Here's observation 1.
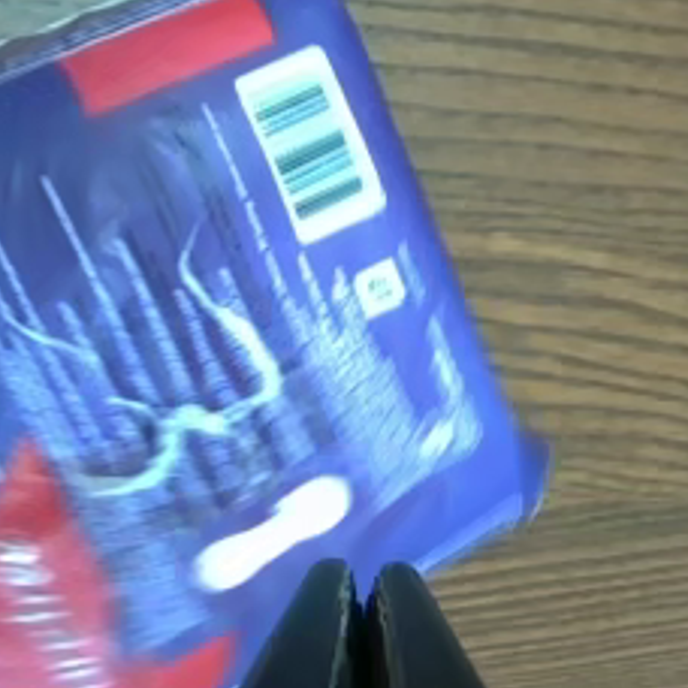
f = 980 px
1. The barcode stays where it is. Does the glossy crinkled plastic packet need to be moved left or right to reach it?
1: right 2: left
1
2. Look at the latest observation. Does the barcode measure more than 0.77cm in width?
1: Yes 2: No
1
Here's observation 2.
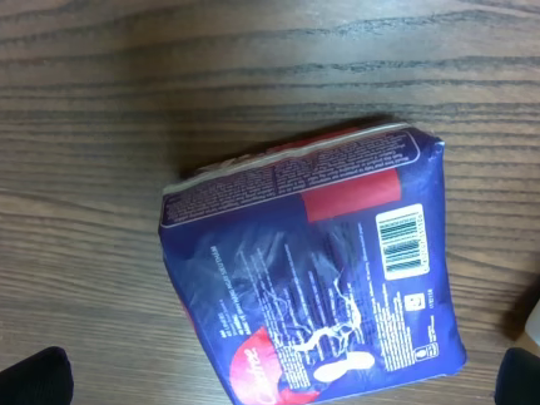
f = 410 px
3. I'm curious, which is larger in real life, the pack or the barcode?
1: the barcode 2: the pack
2
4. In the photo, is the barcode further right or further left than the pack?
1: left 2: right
2
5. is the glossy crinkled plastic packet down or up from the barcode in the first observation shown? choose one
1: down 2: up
1
